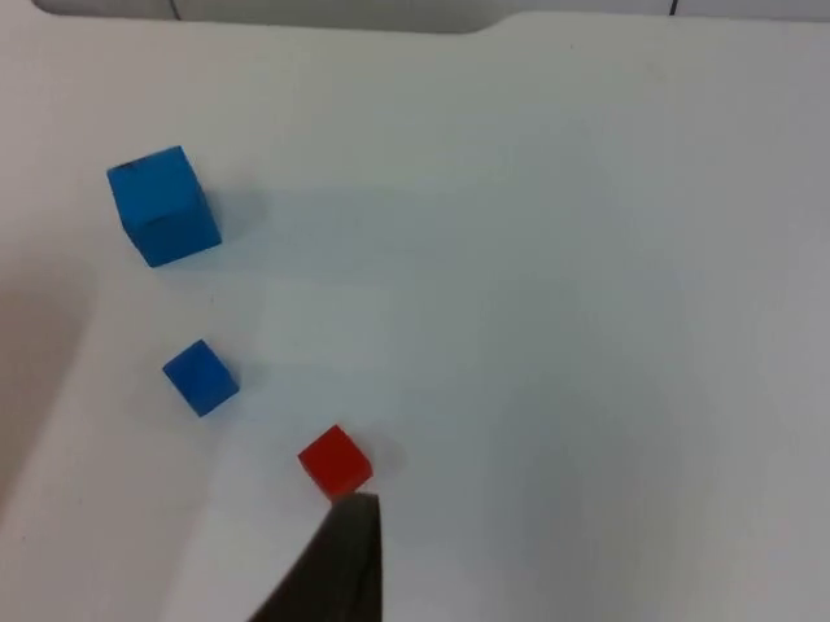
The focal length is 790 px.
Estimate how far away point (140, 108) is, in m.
0.594
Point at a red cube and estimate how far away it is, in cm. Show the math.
Position in the image: (335, 459)
Endpoints: (315, 481), (358, 446)
Span in the image = sqrt((358 - 315)^2 + (481 - 446)^2) = 55 px
Actual span: about 3.0 cm
Depth = focal length * actual span / span in the image = 790 * 3.0 / 55 = 43.1 cm
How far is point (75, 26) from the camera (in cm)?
63.6
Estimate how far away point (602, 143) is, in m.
0.555
